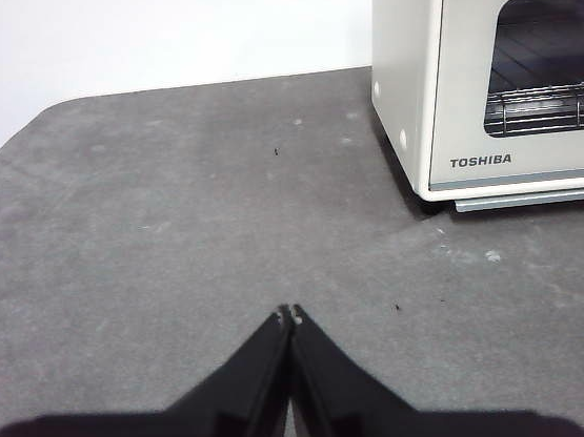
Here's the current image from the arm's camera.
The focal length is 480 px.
(1) From where this photo was taken, how far away is pixel 569,220?
A. 56 centimetres
B. 88 centimetres
C. 23 centimetres
D. 36 centimetres
Solution: D
(2) So how far is pixel 390,59 from pixel 468,187?
A. 25 centimetres
B. 13 centimetres
C. 48 centimetres
Solution: B
(3) Could you estimate how much farther pixel 189,3 is from the camera than pixel 468,187?
A. 48 centimetres
B. 67 centimetres
C. 34 centimetres
Solution: C
(4) What's the range from the camera to pixel 390,59?
A. 40 centimetres
B. 20 centimetres
Solution: A
(5) If I drew a straight line from pixel 119,75 to pixel 101,409, how long would it be?
A. 102 centimetres
B. 34 centimetres
C. 59 centimetres
Solution: C
(6) How far are pixel 189,3 and pixel 569,220 from each other?
A. 184 centimetres
B. 32 centimetres
C. 103 centimetres
D. 57 centimetres
Solution: D
